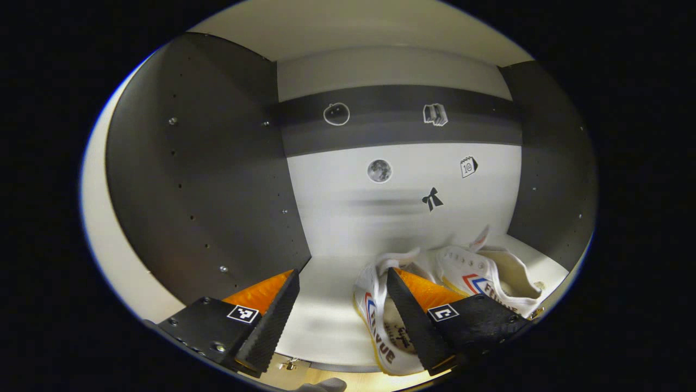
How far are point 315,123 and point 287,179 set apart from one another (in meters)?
0.118

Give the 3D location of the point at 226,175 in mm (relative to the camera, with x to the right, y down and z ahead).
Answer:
(-128, -28, 151)

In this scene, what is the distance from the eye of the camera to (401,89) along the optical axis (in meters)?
0.218

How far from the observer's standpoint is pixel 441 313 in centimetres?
6.0

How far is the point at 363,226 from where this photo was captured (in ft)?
1.038

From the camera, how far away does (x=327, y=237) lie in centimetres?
33.3

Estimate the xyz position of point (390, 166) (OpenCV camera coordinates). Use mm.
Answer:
(69, -58, 270)

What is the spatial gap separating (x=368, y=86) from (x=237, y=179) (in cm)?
24.5

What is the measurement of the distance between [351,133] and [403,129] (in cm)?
8.3

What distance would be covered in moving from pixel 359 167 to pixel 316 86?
0.572ft

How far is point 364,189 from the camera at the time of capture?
0.950 ft

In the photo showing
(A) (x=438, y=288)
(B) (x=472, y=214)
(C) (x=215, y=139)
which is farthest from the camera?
(B) (x=472, y=214)

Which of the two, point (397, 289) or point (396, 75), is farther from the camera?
point (396, 75)

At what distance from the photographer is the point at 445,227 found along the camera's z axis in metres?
0.302

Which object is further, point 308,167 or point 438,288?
point 308,167

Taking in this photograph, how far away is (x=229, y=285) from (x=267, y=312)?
0.099 metres

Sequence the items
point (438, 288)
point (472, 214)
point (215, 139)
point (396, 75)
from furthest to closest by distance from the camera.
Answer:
point (472, 214), point (396, 75), point (215, 139), point (438, 288)

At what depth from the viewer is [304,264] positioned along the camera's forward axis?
31.3cm

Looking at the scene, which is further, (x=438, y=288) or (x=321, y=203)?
(x=321, y=203)

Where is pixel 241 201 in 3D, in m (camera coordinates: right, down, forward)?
(-0.122, 0.003, 0.173)

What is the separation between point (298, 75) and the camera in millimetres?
221

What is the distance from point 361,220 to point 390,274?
180 millimetres

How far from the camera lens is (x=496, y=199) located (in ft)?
0.875
